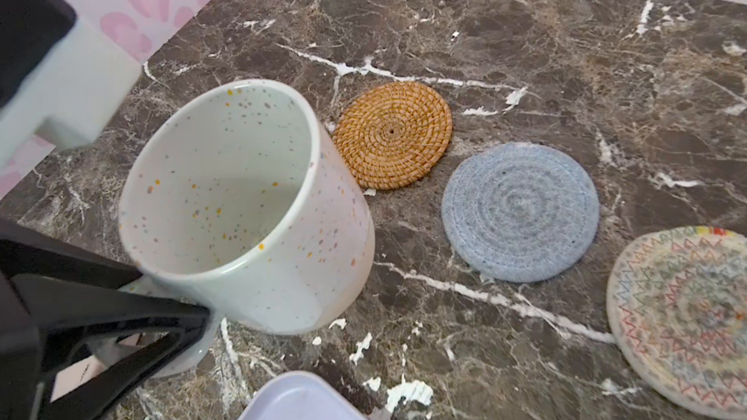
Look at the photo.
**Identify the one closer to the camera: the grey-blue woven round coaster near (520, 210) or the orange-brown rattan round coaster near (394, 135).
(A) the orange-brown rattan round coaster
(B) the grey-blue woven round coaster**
B

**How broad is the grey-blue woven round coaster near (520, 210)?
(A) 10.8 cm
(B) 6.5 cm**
A

